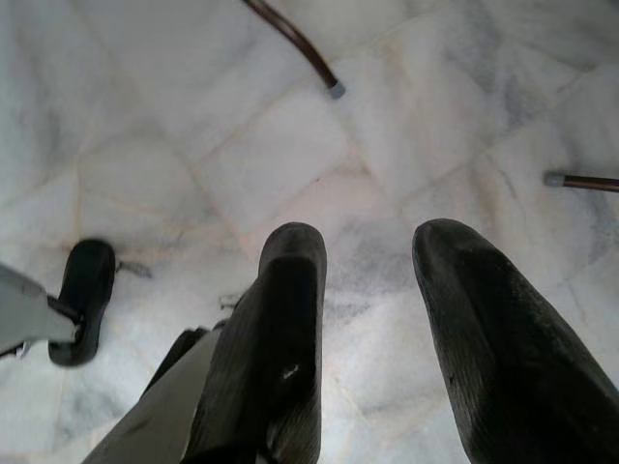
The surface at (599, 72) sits 31 inches from the camera.
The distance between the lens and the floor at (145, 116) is 25 inches.
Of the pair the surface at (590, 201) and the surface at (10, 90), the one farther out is the surface at (590, 201).
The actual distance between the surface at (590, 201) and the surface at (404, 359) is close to 18 inches.
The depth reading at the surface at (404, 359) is 27 inches.
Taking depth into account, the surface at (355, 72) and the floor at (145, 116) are 14 inches apart.
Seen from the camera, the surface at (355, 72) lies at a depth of 26 inches.
